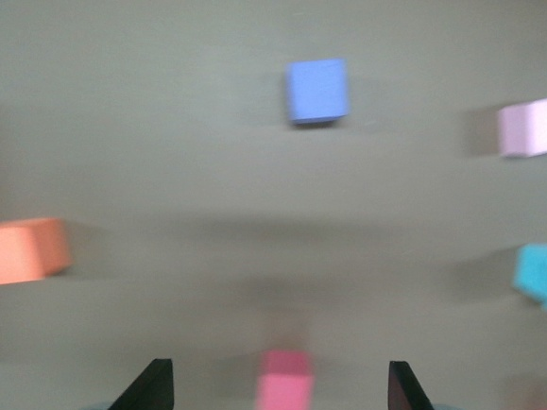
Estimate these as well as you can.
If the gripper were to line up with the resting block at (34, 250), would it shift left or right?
Left

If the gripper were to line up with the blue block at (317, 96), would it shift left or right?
Right

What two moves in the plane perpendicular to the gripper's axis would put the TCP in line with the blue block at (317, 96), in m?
0.023 metres to the right / 0.186 metres up

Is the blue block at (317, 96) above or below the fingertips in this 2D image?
Above

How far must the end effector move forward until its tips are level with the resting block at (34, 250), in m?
0.247 metres

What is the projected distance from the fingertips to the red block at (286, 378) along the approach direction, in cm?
28.6 centimetres

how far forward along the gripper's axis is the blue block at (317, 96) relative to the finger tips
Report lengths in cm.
24.6 centimetres

